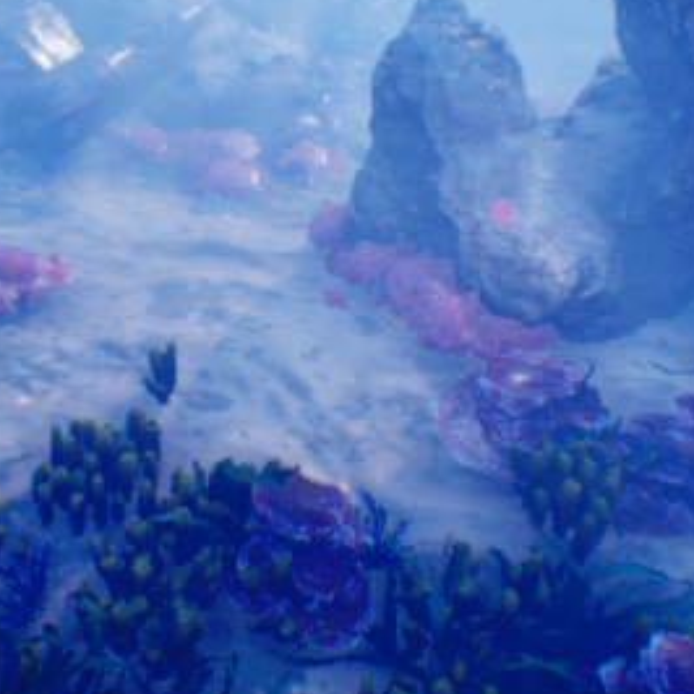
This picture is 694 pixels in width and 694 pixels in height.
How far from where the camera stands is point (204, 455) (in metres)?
8.24

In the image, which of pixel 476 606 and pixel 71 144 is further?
pixel 71 144

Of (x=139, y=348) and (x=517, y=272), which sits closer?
(x=139, y=348)

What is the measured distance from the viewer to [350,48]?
78.3 ft

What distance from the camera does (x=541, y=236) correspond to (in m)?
10.1

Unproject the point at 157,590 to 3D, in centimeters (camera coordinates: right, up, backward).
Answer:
(-150, -185, -676)

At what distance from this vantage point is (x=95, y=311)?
10.0 m

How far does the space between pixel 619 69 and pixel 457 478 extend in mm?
7612

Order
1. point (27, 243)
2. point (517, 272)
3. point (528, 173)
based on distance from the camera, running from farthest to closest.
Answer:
point (27, 243), point (528, 173), point (517, 272)

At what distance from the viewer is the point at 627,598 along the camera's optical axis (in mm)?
7081

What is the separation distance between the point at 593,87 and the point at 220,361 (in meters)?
6.98

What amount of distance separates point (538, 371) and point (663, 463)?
148 centimetres

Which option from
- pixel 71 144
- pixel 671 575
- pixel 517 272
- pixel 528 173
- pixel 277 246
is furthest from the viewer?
pixel 71 144

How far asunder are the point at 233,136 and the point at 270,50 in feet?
10.1

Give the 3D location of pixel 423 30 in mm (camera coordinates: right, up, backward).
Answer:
(1035, 4357, -10979)

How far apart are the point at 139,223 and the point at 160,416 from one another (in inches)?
220

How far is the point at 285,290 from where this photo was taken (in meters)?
11.0

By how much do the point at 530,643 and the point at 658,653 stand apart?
3.13ft

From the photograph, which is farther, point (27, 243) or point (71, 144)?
point (71, 144)

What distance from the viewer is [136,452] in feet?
25.0

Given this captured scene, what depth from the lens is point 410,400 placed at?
9.42 meters

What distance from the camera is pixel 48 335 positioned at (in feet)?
30.9

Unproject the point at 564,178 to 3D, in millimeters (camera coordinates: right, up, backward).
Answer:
(2887, 2313, -11178)
